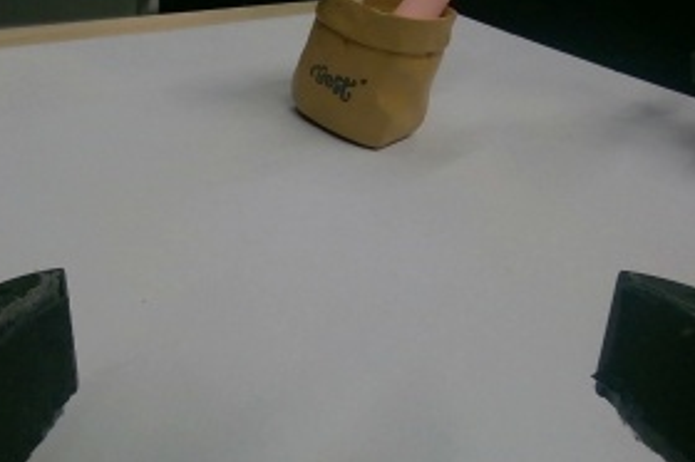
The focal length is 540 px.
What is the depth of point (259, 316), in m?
0.199
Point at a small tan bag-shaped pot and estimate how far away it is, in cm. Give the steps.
Location: (371, 60)
Endpoints: (308, 41), (430, 83)
Apparent size = √((430 - 308)² + (83 - 41)²) = 129 px
True size ≈ 7.5 cm
Depth = focal length × true size / apparent size = 540 × 7.5 / 129 = 31.4 cm
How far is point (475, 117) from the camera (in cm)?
40.0
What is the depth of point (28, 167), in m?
0.250
